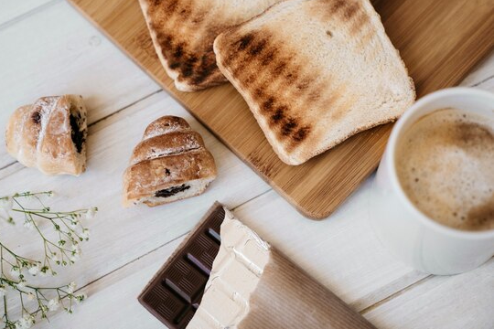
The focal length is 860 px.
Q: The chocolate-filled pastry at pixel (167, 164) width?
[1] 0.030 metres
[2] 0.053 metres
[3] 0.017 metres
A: [2]
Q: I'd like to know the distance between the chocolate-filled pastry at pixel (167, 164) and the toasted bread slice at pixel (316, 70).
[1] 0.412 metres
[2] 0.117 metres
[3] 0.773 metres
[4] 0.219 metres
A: [2]
